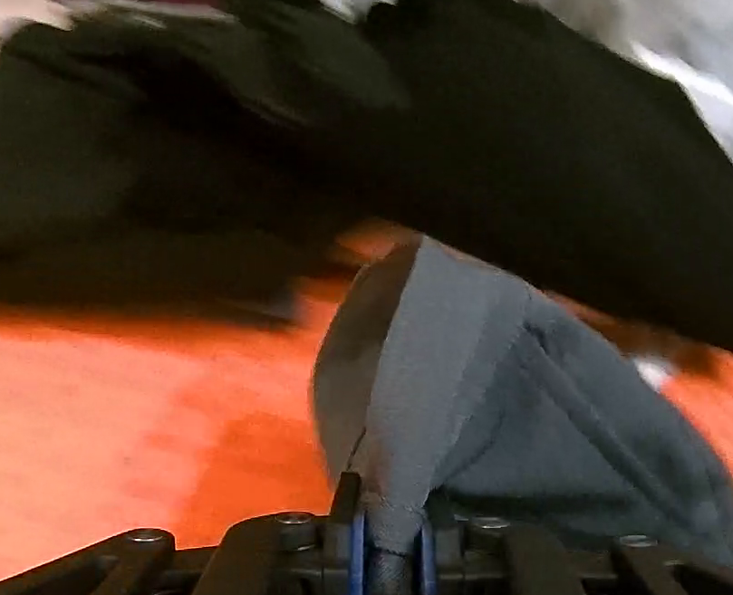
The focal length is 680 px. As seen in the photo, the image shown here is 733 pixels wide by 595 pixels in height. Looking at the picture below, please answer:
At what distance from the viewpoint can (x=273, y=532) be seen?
0.096 metres

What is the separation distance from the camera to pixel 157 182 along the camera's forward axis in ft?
1.102

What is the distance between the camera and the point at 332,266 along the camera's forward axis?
42.1cm

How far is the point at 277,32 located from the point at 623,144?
0.762ft

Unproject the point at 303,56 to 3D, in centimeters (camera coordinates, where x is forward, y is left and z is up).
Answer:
(27.1, 2.7, 10.0)

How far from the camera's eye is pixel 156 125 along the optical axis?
357 mm

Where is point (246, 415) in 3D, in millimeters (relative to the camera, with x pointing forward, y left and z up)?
(334, 60, -59)

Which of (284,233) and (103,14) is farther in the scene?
(103,14)

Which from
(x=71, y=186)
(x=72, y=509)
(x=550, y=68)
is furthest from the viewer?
(x=550, y=68)

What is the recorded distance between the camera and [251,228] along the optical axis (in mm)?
329

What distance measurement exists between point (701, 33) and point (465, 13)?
41.8 cm

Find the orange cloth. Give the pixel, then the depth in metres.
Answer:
[20,456], 0.288 metres

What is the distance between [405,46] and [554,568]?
0.362m

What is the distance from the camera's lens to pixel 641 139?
1.355ft

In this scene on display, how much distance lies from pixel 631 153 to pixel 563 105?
0.052 metres

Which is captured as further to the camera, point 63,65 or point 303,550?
point 63,65

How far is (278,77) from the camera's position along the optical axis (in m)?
0.270

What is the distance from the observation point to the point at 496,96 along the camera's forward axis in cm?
37.9
